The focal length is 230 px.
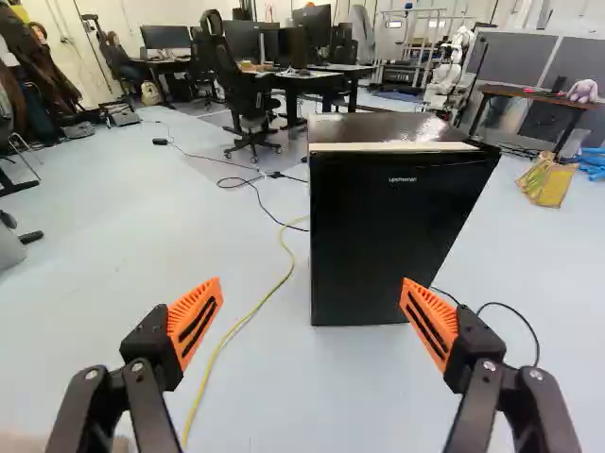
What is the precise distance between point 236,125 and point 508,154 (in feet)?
11.471

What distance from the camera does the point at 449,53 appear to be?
2.248 metres

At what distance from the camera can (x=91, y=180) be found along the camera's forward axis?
86.27 inches

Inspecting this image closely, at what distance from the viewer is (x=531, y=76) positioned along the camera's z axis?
248.1cm

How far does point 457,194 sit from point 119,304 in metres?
1.511

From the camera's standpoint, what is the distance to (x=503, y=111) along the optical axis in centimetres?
281.8

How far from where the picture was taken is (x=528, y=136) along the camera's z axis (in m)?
2.691

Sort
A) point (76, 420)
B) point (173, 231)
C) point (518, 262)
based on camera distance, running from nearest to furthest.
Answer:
point (76, 420) → point (518, 262) → point (173, 231)

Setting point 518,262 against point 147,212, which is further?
point 147,212

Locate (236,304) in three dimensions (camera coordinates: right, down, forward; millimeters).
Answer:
(-367, 339, 1106)

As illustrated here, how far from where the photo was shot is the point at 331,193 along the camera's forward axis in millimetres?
585

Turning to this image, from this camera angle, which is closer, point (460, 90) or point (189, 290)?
point (189, 290)

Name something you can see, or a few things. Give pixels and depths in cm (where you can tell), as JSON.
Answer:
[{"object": "fridge", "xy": [392, 227], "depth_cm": 66.2}, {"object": "yellow cable", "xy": [248, 317]}, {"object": "pale blue floor", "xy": [265, 377], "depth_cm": 85.7}]

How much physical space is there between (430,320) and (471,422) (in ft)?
0.194

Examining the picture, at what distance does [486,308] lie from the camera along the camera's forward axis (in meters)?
1.107

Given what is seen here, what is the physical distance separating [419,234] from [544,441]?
658 millimetres

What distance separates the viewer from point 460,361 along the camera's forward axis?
0.366ft

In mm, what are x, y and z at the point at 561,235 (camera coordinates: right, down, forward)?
(1745, 1, 1530)
